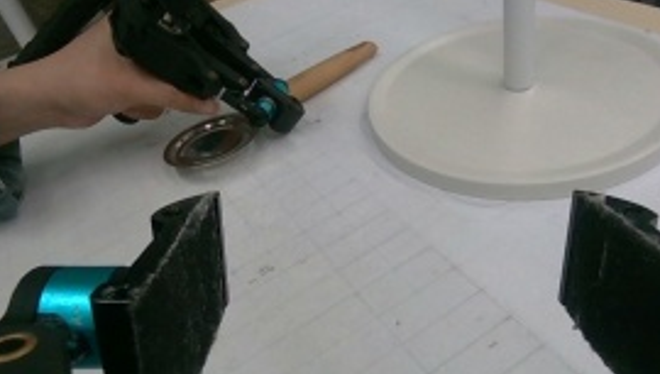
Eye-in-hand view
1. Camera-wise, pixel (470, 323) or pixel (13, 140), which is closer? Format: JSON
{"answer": "pixel (470, 323)"}
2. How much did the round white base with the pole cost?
I can't tell its price from the photo.
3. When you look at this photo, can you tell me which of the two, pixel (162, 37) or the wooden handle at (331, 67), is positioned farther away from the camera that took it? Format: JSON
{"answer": "wooden handle at (331, 67)"}
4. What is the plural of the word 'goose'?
Geese
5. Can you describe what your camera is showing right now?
A person's hand holds a black gripper device by a round metal object and a wooden stick-like handle, next to a round white base with a white pole, with my own black gripper jaws in the foreground.
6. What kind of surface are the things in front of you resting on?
A white surface with faint grid lines
